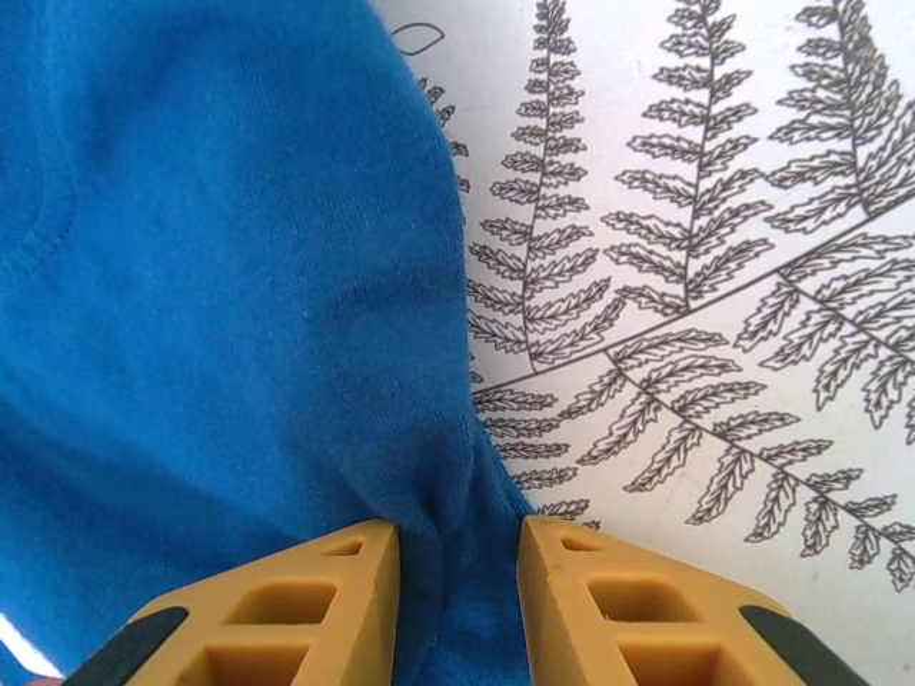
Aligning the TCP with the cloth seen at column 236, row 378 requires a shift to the left.
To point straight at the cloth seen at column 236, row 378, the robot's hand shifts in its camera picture up.
